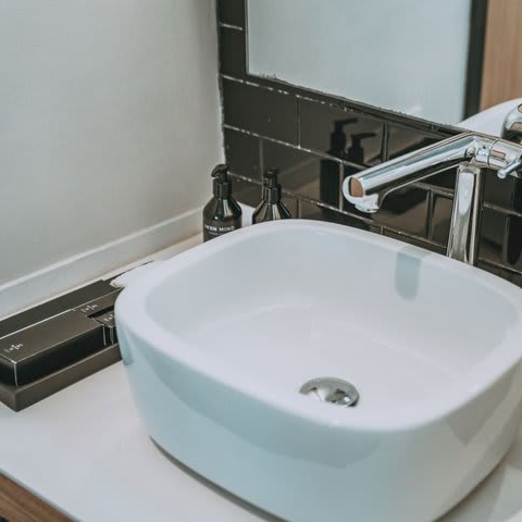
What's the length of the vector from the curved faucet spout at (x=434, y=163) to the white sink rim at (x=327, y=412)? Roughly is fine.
36 cm
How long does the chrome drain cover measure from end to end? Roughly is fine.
6 cm
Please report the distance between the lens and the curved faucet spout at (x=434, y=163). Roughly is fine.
145 cm
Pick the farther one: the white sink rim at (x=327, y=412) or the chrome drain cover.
the chrome drain cover
